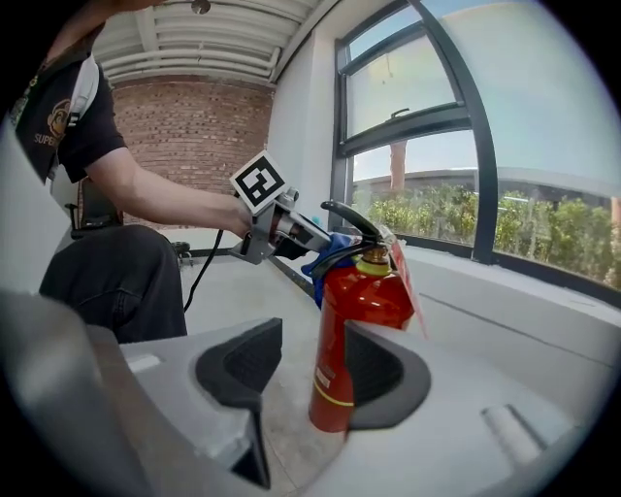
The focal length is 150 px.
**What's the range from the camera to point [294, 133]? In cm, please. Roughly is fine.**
102

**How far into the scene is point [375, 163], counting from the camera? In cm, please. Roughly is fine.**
88

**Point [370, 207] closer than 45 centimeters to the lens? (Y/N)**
N

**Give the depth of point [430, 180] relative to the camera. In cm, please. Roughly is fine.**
60

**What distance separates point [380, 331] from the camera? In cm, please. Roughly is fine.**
7

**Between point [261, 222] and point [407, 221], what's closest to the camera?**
point [261, 222]

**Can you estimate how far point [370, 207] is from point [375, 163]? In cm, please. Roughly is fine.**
31

